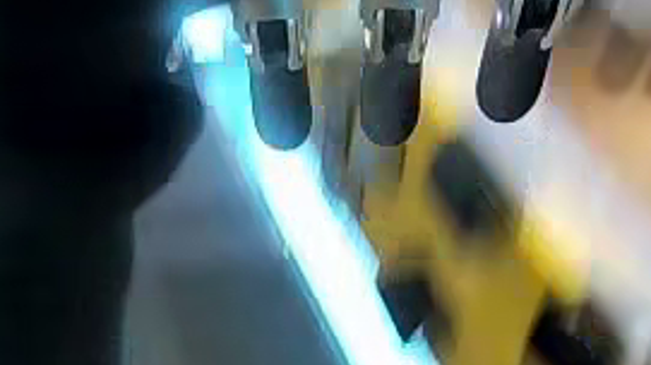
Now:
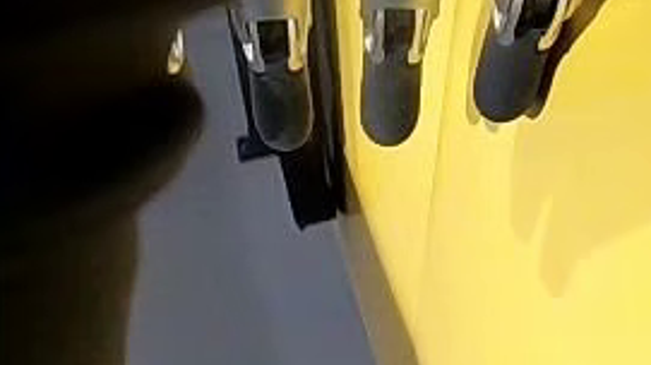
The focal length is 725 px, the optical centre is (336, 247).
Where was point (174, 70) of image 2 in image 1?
on the gripper
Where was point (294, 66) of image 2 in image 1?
on the gripper
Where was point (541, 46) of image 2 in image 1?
on the gripper
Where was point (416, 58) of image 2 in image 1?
on the gripper
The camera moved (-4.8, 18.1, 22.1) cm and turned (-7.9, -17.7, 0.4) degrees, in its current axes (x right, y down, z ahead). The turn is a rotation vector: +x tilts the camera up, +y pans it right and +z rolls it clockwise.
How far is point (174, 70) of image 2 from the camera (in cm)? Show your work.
Match in image 1: it moves with the camera, so can't triangulate
Estimated depth ≈ 6.8 cm
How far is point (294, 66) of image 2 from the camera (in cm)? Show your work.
Match in image 1: it moves with the camera, so can't triangulate
Estimated depth ≈ 17.2 cm
